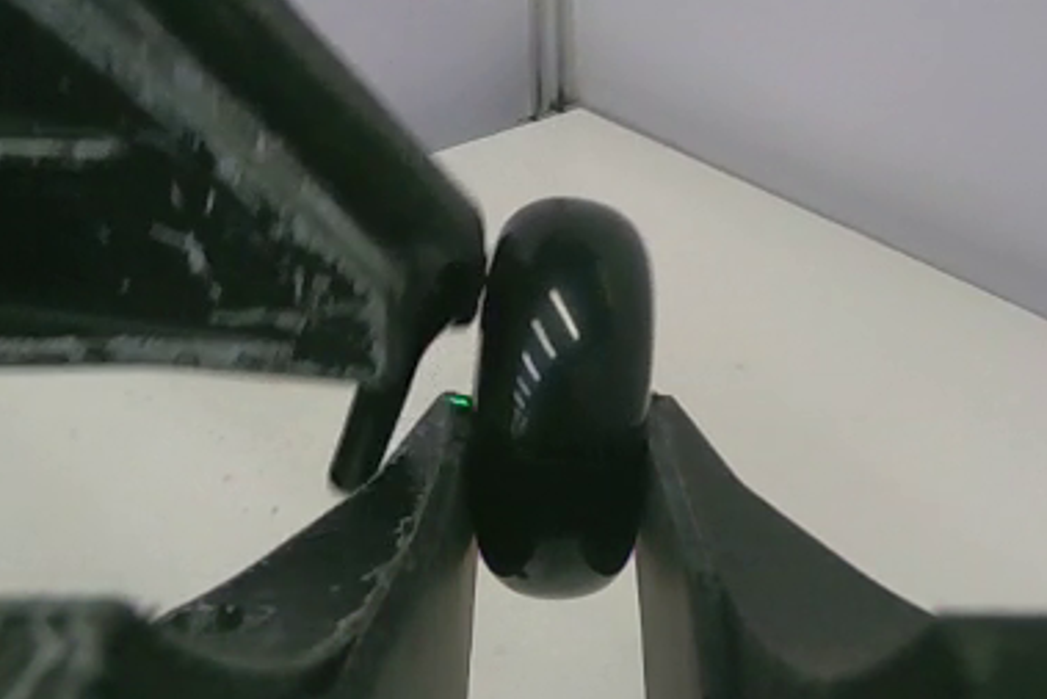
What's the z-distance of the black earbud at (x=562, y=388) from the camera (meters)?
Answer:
0.125 m
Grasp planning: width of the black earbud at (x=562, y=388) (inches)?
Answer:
0.8 in
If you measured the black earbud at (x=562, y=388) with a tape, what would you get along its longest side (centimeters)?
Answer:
4.9 cm
